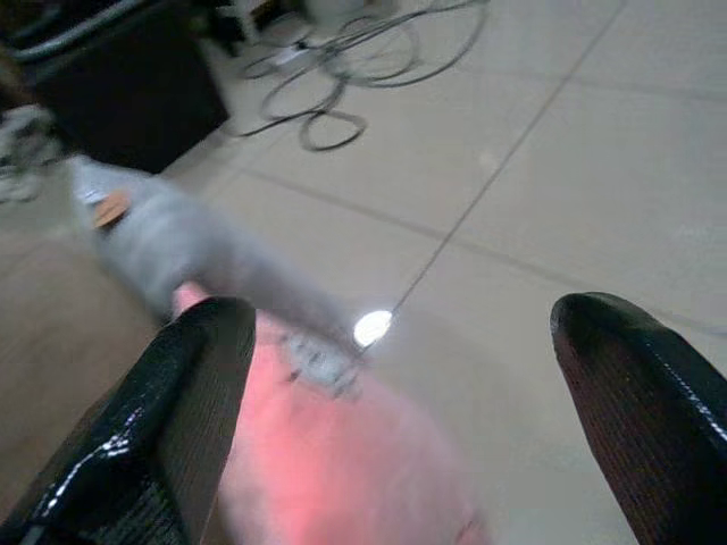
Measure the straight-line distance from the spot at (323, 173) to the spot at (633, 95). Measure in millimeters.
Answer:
About 647mm.
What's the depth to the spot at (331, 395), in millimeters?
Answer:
I'd estimate 324mm.
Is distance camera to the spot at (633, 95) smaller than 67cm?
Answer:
Nope
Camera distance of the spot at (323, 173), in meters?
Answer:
Around 0.992m.
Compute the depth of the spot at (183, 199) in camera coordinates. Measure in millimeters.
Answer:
I'd say 459mm.
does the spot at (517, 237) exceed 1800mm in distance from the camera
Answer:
Nope
